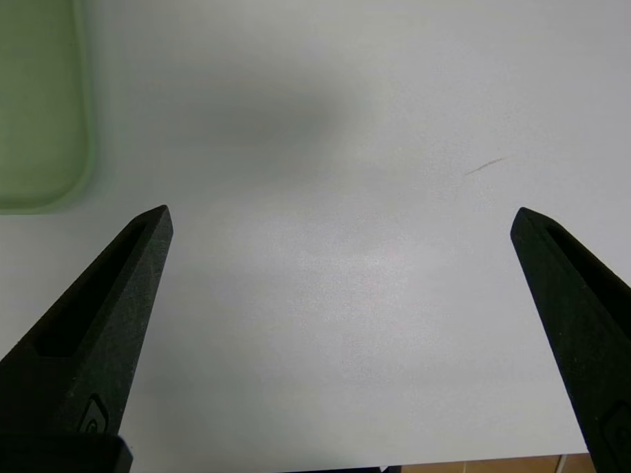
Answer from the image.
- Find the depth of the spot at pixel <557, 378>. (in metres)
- 0.278 m
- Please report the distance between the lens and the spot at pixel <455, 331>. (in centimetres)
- 26.3 cm
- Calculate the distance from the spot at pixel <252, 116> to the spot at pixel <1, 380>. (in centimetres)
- 17.8 cm
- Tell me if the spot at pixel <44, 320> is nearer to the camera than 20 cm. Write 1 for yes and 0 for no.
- 1
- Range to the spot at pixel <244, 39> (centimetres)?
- 21.4 cm
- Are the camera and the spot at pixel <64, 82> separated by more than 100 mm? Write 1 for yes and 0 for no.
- 1
